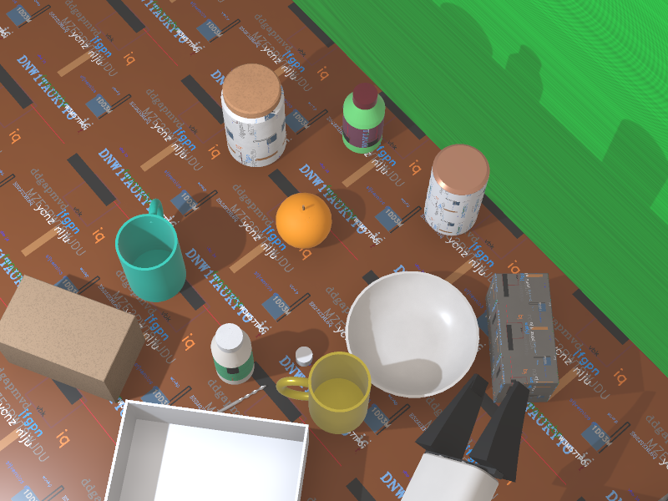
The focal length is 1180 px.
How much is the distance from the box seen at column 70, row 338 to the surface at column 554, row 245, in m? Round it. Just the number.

1.0

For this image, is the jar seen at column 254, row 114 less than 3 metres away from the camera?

Yes

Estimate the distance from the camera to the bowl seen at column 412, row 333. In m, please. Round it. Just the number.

1.4

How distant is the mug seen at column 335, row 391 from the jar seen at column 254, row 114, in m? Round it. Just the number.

0.3

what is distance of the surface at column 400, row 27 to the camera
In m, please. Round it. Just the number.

2.0

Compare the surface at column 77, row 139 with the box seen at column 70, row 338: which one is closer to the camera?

box seen at column 70, row 338

